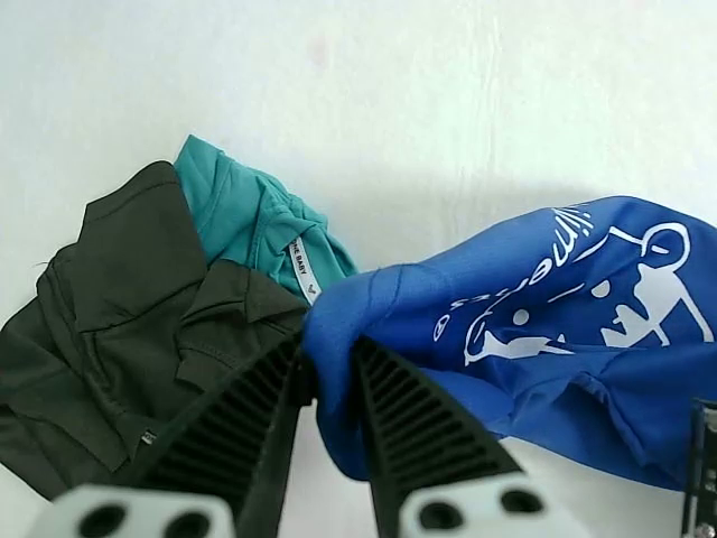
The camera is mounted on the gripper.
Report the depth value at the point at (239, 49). 33.0 cm
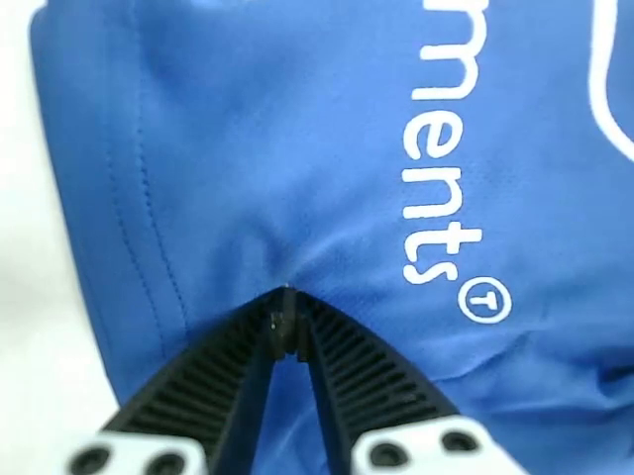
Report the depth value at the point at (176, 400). 8.6 cm
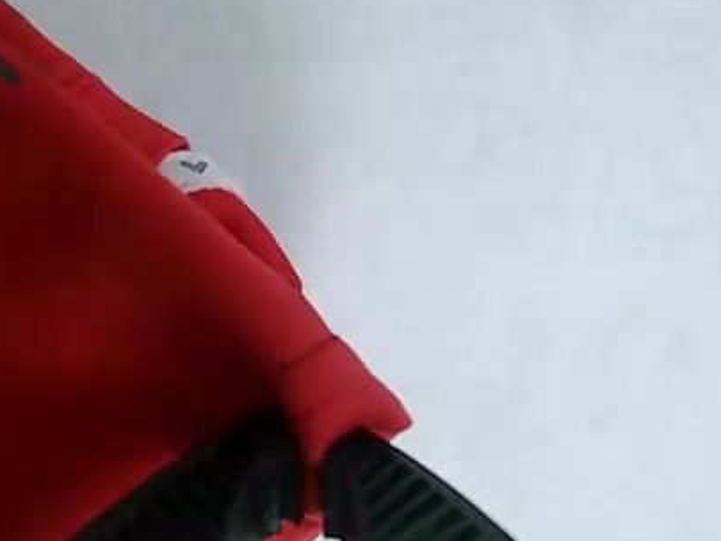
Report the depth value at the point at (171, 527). 10.0 cm
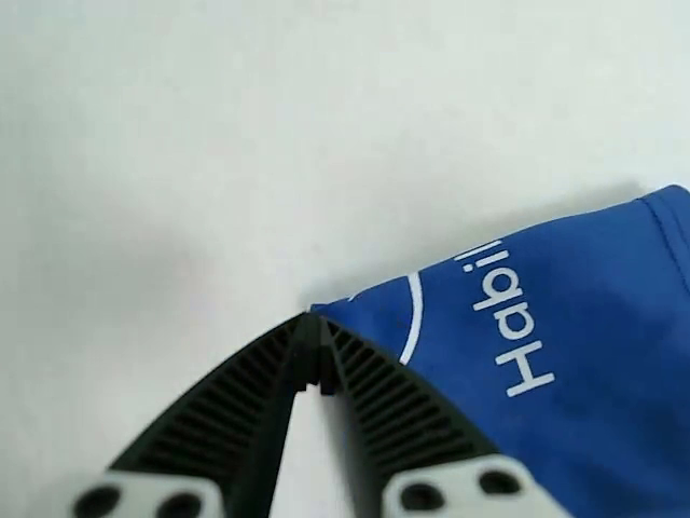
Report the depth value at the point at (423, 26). 18.5 cm
